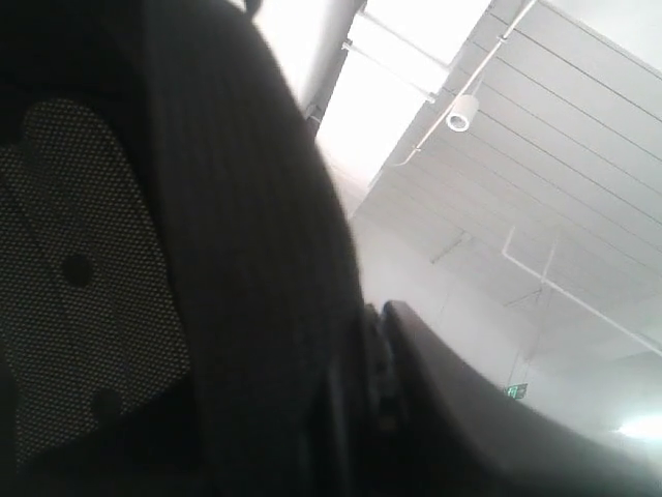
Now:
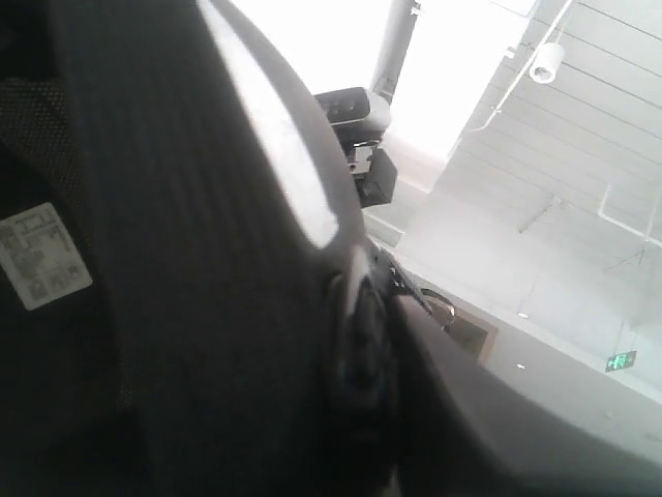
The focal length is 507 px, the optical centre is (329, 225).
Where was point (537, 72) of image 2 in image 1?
[453, 121]
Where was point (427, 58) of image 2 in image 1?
[354, 92]
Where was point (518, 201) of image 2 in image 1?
[432, 234]
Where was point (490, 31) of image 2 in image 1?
[414, 75]
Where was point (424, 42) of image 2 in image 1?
[352, 77]
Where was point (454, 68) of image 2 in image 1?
[379, 105]
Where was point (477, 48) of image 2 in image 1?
[401, 89]
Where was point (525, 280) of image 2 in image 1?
[433, 310]
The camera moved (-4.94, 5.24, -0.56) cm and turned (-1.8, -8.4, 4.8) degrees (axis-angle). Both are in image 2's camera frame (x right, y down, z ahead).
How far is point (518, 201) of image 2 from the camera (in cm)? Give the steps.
In image 1: (432, 234)
Lens distortion: small
Without the rotation = (432, 234) rotated by (1.8, 8.4, -4.8) degrees = (512, 206)
Parallax in x = 512 − 518 = -6 px, too small to triangulate
Depth ≈ 524.1 cm
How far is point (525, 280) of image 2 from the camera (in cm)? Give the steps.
In image 1: (433, 310)
Lens distortion: small
Without the rotation = (433, 310) rotated by (1.8, 8.4, -4.8) degrees = (519, 284)
Parallax in x = 519 − 525 = -6 px, too small to triangulate
Depth ≈ 520.1 cm
